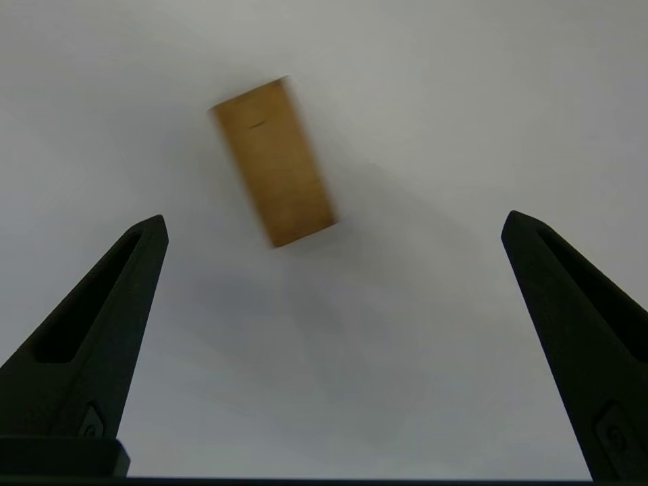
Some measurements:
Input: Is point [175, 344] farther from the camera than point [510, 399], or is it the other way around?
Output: point [510, 399]
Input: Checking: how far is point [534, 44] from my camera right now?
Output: 21.9 cm
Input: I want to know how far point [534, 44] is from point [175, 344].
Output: 23.6 cm
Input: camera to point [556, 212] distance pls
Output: 24.7 cm
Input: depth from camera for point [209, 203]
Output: 21.0 cm
